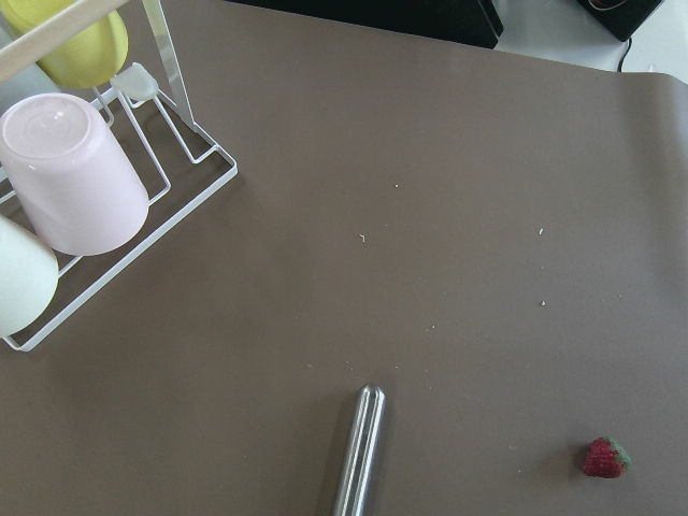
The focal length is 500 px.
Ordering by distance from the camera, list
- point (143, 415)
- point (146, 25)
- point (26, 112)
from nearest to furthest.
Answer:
1. point (26, 112)
2. point (143, 415)
3. point (146, 25)

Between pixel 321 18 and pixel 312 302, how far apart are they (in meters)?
0.299

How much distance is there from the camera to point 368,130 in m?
0.488

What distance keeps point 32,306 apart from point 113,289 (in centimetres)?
10.5

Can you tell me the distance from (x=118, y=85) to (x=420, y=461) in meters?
0.350

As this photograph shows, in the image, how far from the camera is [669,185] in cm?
52.3

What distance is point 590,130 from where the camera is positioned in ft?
1.729

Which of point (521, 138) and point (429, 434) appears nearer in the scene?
point (429, 434)

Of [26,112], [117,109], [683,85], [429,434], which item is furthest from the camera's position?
[683,85]

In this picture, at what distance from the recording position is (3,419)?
1.219 ft

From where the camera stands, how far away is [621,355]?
0.461 metres

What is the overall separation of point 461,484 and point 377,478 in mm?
70

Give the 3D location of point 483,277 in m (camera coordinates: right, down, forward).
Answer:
(0.128, 0.016, 0.463)

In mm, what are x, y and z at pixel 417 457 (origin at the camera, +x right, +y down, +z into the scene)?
(60, 161, 409)

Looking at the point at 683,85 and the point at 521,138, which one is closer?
the point at 521,138

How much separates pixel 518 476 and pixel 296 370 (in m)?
0.206

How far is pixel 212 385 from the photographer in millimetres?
401

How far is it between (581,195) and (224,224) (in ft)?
1.152

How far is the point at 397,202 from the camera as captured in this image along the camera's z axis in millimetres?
471

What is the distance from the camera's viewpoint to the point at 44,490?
0.363 metres

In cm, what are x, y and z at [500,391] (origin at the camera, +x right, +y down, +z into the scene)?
(13.5, 11.4, 43.5)

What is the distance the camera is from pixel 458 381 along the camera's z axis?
17.01 inches
